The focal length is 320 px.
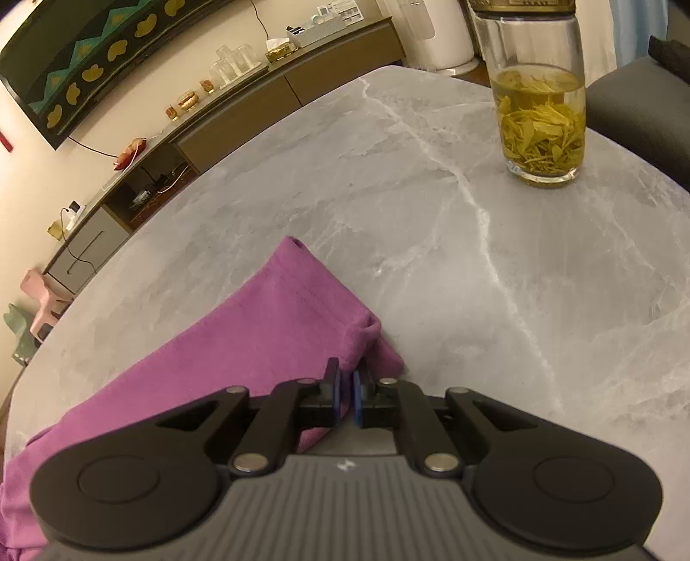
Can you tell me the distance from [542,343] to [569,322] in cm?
2.0

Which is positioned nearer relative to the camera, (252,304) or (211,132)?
(252,304)

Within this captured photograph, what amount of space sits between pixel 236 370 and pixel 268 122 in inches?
56.64

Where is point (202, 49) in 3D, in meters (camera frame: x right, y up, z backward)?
(-0.748, 1.289, -1.207)

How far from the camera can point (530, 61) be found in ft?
0.43

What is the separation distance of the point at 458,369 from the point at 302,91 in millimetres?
1491

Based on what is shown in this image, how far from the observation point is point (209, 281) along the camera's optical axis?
0.932 ft

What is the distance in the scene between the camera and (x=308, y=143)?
367 mm

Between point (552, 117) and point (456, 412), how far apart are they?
0.19 m

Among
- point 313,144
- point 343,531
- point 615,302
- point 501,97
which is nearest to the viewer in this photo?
point 343,531

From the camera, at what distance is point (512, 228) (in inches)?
7.29

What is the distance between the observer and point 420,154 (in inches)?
10.45

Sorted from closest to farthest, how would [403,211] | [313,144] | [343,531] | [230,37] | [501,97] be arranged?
[343,531]
[501,97]
[403,211]
[313,144]
[230,37]

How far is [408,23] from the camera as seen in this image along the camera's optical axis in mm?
1164

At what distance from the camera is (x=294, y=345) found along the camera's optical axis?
0.569 feet

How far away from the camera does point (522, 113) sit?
0.16m

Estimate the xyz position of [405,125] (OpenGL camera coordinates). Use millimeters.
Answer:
(64, 178, -305)

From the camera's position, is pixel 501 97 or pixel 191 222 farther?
pixel 191 222

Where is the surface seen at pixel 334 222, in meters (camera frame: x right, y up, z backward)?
(-0.008, 0.058, -0.256)

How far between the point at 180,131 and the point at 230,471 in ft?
5.22

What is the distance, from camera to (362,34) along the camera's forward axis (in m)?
1.14

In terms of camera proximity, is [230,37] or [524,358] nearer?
[524,358]

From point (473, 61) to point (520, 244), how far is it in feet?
6.00
